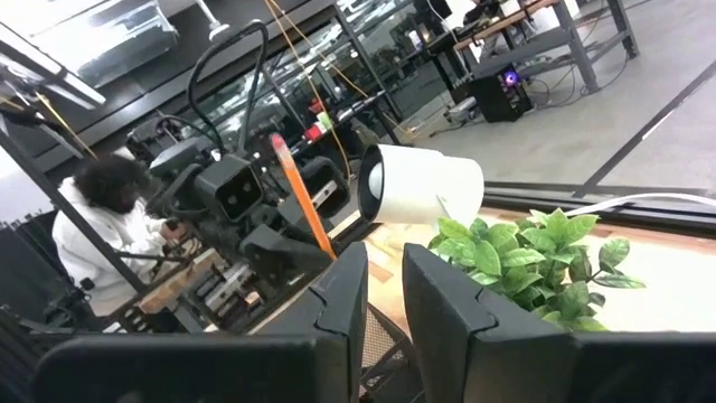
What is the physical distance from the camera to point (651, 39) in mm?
3190

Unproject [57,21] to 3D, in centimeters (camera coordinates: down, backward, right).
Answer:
(-142.0, -290.6, -240.1)

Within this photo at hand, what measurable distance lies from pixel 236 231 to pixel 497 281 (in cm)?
20.8

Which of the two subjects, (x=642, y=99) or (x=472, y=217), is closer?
(x=472, y=217)

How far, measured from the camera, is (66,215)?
161.6 cm

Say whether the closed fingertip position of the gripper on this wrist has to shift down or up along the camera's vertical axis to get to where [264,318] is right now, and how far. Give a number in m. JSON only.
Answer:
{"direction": "down", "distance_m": 0.218}

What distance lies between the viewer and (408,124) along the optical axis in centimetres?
485.2

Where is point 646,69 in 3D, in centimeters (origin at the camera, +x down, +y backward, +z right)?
(-99.1, -278.3, 223.5)

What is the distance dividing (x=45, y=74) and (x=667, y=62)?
4587 millimetres

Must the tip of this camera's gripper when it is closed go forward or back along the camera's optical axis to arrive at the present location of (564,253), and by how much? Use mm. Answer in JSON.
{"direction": "forward", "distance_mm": 126}

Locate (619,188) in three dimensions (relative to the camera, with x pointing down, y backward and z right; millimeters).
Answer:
(-50, -1819, 1324)

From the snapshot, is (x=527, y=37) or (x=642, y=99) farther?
(x=527, y=37)

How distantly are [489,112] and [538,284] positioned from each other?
147.37 inches

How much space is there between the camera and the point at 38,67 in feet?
8.295

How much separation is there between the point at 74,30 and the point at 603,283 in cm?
403.1

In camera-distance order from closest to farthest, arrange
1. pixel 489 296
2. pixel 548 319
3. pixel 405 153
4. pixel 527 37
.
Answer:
pixel 489 296 → pixel 548 319 → pixel 405 153 → pixel 527 37

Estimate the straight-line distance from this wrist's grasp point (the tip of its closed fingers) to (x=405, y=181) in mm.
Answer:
351

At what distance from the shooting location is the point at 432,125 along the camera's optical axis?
470.4 cm

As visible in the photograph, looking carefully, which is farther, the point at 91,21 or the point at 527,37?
the point at 527,37

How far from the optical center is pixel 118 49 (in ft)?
11.112

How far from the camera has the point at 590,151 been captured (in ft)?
7.438

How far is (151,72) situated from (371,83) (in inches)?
98.96

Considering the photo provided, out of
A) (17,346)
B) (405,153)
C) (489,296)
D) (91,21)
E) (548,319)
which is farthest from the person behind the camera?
(91,21)

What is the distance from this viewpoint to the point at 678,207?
35.8 cm

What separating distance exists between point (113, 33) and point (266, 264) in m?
3.917

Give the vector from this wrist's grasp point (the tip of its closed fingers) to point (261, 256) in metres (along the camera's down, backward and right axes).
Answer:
(0.028, -0.183, -0.087)

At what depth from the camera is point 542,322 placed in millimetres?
63
